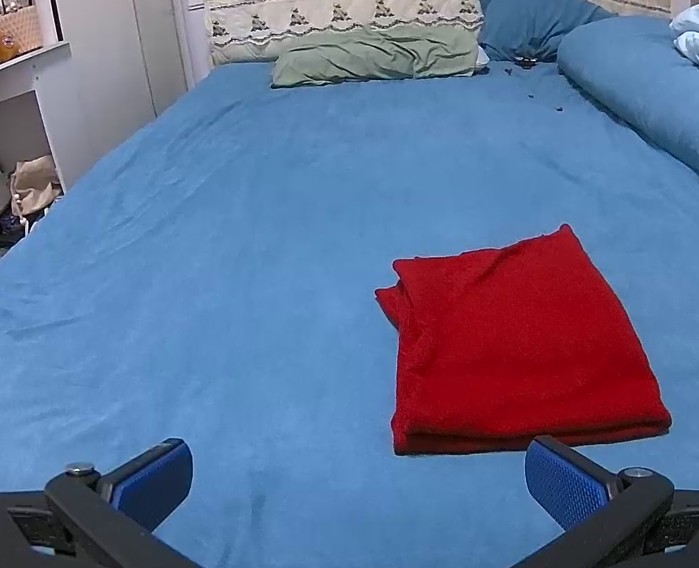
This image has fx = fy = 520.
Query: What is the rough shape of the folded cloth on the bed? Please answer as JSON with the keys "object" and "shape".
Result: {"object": "folded cloth", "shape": "roughly square"}
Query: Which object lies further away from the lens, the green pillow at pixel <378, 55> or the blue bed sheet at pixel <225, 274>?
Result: the green pillow
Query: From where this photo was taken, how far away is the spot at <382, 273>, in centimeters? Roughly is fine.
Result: 56 centimeters
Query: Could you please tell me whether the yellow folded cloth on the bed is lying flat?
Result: The folded cloth lying flat on the bed is actually red, not yellow.
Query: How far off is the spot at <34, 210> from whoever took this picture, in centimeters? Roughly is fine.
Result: 113 centimeters
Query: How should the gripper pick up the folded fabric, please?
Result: Gently pinch all layers at a folded edge.
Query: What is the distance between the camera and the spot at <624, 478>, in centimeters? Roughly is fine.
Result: 9 centimeters
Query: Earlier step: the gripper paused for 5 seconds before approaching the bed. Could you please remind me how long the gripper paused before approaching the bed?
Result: 5 seconds
